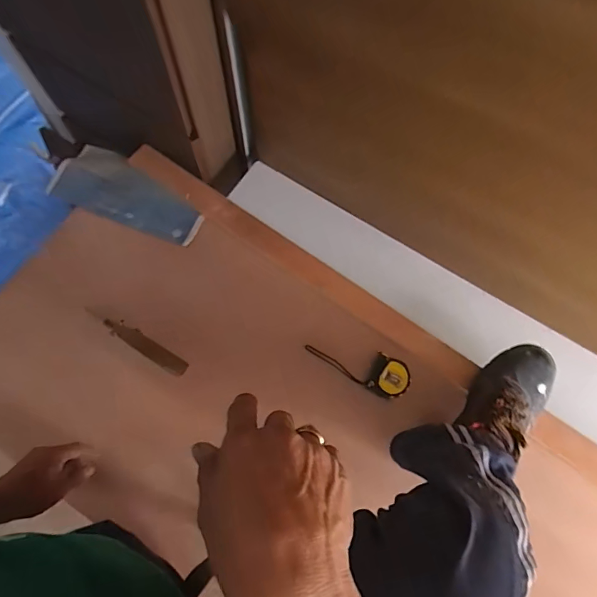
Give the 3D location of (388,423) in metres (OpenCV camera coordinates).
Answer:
(0.154, 0.213, 0.725)

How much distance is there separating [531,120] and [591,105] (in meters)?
0.08

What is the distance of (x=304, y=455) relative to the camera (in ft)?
0.90

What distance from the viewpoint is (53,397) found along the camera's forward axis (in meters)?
0.77

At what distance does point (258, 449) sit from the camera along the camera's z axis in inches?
10.71

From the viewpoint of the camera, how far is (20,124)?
1693 mm

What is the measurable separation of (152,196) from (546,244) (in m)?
0.75

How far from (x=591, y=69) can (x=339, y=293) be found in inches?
19.40

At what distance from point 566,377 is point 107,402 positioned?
0.91 meters

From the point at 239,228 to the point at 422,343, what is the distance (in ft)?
1.34

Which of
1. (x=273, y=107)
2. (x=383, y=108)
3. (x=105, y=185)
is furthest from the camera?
(x=105, y=185)

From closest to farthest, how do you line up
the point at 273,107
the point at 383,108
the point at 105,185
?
the point at 383,108 < the point at 273,107 < the point at 105,185

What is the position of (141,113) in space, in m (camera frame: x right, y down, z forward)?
(-0.316, -0.372, 0.855)

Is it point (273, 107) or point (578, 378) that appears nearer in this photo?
point (273, 107)

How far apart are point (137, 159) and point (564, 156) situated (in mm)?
775

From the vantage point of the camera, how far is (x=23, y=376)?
0.78 m

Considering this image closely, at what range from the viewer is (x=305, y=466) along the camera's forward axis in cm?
26.7

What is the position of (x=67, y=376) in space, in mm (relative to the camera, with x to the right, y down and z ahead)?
(-423, 143, 778)

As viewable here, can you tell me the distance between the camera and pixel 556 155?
2.229ft

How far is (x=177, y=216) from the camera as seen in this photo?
823 mm

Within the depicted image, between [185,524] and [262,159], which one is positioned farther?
[262,159]

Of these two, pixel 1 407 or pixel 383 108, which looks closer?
pixel 383 108

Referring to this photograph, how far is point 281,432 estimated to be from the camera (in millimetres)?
285
